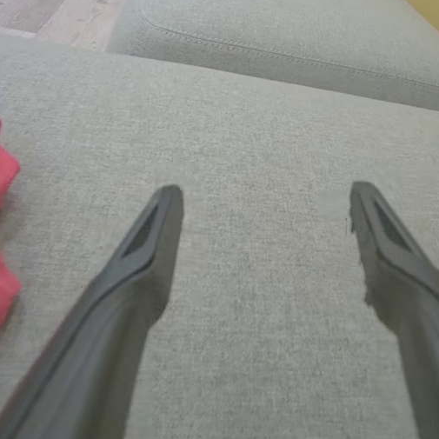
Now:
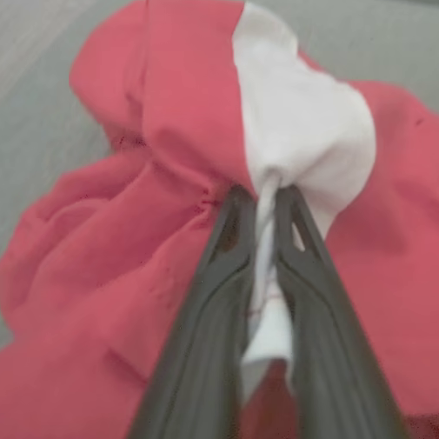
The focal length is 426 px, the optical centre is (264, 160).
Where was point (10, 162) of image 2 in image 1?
out of view
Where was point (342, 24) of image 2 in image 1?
[1, 57]
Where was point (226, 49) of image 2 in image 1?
out of view
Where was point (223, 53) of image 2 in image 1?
out of view
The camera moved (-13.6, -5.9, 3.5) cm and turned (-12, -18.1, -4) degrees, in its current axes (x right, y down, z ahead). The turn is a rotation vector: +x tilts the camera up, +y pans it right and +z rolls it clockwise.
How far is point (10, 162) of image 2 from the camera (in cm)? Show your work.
Match in image 1: out of view, so can't triangulate
Depth by eye ≈ 20.9 cm
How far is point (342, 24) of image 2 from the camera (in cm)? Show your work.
Match in image 1: (1, 57)
Lens distortion: too large to triangulate
Depth by eye ≈ 29.0 cm
